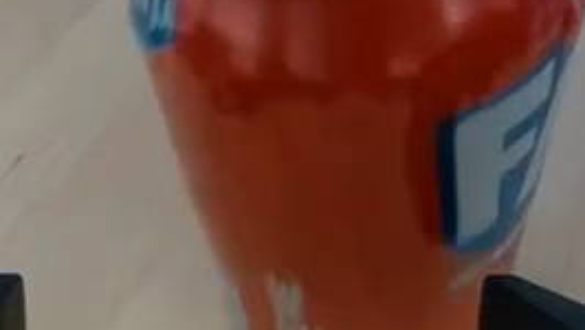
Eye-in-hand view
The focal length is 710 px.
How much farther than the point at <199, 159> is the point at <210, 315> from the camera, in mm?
78
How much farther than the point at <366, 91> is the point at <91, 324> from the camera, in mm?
96
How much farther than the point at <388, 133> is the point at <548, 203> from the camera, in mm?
109
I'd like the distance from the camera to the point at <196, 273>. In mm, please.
194
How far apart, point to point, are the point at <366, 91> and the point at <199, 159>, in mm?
30
